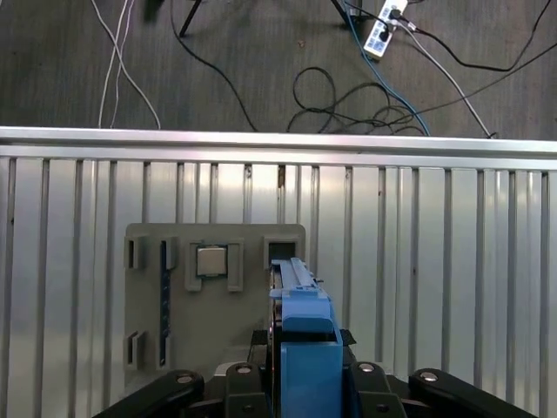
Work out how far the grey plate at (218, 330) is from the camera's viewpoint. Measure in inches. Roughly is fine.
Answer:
16 in or so.
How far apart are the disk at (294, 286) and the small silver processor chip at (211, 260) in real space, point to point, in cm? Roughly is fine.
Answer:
It's about 25 cm.
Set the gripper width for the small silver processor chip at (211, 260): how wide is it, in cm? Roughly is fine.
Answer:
Probably around 3 cm.
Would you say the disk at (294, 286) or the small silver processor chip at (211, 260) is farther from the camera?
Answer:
the small silver processor chip
